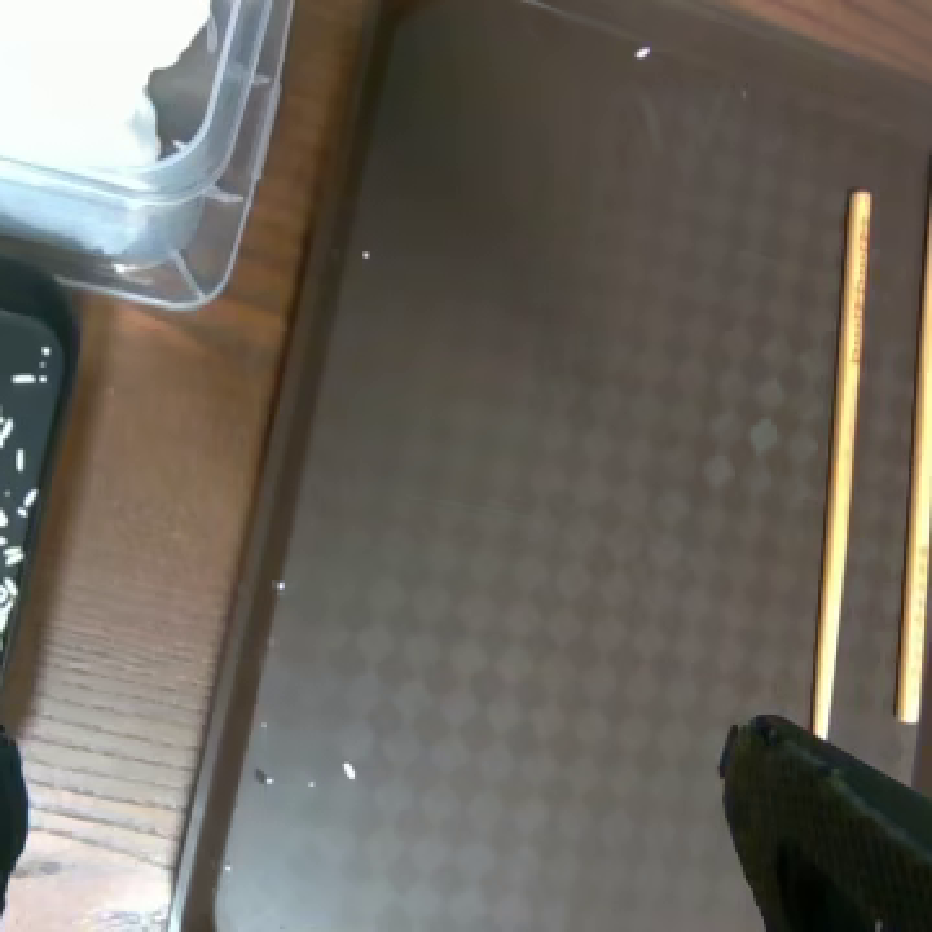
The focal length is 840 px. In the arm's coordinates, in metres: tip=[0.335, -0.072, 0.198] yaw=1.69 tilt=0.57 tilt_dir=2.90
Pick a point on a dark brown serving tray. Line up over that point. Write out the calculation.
Dark brown serving tray: at (526, 609)
Spot straight below the gripper: (236, 607)
Offset right in the picture ≈ 0.108 m
Offset up in the picture ≈ -0.002 m
Picture right, in the arm's axes = (cos(yaw), sin(yaw)) = (cos(1.69), sin(1.69)) = (-0.119, 0.993)
Picture up, in the arm's axes = (-sin(yaw), cos(yaw)) = (-0.993, -0.119)
Move = offset right × picture right + offset up × picture up = 0.108 × (-0.119, 0.993) + (-0.002) × (-0.993, -0.119) = (-0.011, 0.107) m
Goal = tip + move = (0.335, -0.072) + (-0.011, 0.107) = (0.324, 0.035) m
Distance to move = √((-0.011)² + 0.107²) = 0.108 m
Lined up before the move (within 0.02 m)? 0.108 ≥ 0.02, so no
